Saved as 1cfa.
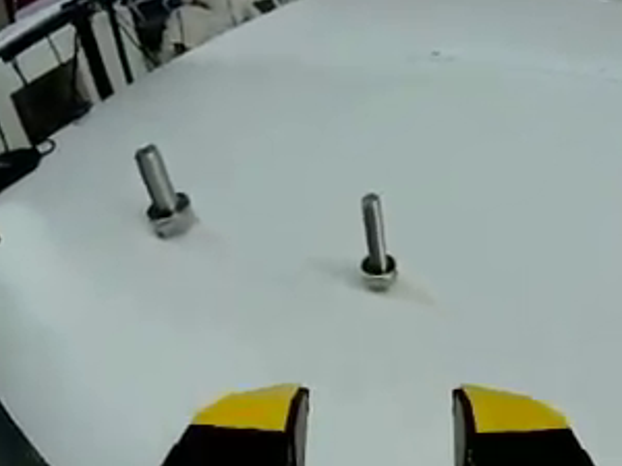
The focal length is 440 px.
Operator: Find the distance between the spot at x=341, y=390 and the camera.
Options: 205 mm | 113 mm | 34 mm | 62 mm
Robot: 205 mm
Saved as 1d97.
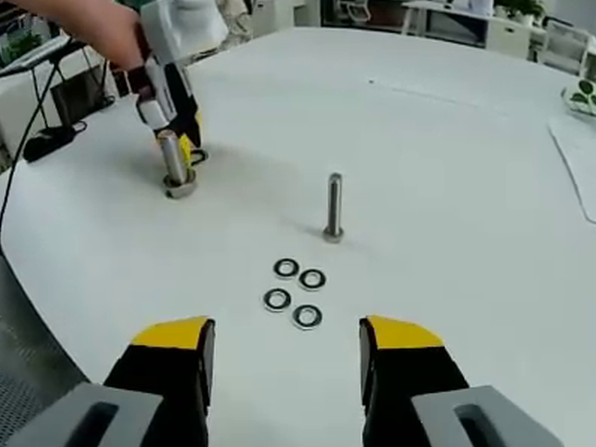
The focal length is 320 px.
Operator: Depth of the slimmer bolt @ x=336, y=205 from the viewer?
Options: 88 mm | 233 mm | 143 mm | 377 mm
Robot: 233 mm
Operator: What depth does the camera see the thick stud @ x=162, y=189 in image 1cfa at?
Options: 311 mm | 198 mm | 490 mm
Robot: 311 mm
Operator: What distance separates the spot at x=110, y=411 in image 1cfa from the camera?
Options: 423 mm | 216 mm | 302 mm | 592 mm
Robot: 216 mm
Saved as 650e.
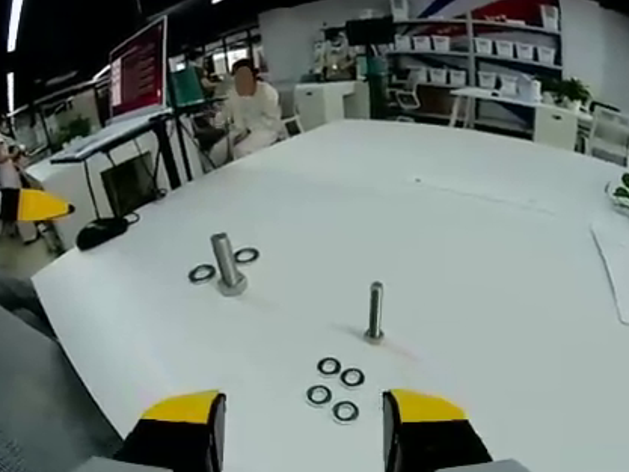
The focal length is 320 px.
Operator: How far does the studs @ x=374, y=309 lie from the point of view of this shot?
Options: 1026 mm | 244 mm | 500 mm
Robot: 244 mm
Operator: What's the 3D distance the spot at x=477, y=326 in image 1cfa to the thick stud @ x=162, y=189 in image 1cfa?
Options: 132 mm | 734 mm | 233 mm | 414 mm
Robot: 233 mm
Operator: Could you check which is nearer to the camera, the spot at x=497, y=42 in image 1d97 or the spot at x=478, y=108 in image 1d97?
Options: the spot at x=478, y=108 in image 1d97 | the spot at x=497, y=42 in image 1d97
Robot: the spot at x=478, y=108 in image 1d97
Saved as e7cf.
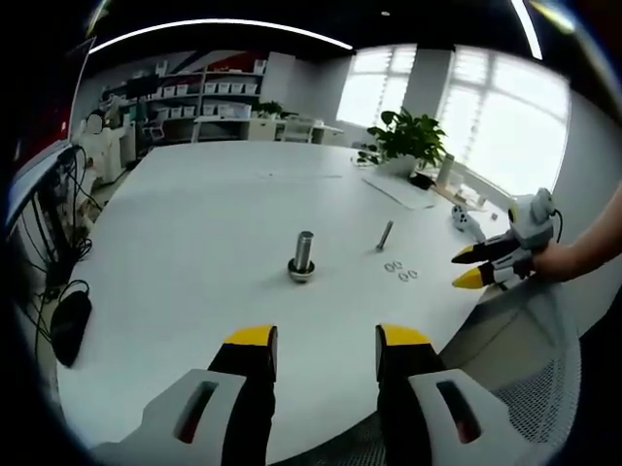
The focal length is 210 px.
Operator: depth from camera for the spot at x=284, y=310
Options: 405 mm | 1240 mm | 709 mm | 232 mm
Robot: 232 mm
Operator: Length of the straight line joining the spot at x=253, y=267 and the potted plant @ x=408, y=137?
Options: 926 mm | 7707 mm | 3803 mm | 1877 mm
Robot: 926 mm
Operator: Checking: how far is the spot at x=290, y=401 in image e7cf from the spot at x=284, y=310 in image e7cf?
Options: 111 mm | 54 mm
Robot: 111 mm
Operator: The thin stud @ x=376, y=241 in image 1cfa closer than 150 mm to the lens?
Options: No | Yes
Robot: No
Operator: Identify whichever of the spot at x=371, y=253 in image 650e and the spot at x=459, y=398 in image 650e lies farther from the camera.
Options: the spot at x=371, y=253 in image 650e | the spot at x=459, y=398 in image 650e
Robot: the spot at x=371, y=253 in image 650e
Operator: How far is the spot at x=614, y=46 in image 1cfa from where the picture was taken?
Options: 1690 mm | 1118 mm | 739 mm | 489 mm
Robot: 489 mm
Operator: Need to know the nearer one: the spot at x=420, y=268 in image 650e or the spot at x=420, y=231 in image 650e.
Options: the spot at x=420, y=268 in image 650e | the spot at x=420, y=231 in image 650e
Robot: the spot at x=420, y=268 in image 650e
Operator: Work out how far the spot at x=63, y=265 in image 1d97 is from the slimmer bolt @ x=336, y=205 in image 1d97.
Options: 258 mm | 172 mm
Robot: 258 mm
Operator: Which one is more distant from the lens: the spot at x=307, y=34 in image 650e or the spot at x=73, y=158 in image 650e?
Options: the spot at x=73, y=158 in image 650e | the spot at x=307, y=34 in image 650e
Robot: the spot at x=307, y=34 in image 650e
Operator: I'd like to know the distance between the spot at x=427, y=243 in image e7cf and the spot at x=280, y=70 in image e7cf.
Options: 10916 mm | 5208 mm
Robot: 5208 mm
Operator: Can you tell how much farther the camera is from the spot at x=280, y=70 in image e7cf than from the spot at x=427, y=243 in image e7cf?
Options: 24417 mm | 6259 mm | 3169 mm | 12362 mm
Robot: 3169 mm
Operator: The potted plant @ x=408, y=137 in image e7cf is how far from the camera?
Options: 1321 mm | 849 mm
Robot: 849 mm
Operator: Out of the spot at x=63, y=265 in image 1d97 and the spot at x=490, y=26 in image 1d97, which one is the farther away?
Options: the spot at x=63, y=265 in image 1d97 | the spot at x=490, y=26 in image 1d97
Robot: the spot at x=490, y=26 in image 1d97
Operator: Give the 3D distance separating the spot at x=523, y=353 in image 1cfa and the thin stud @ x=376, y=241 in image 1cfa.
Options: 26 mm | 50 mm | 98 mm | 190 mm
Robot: 98 mm
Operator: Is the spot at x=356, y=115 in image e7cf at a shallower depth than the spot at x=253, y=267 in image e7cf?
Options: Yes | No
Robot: No
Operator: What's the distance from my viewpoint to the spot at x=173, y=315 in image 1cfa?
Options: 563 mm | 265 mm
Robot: 265 mm
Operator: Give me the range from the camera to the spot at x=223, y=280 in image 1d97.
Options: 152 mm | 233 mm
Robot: 233 mm
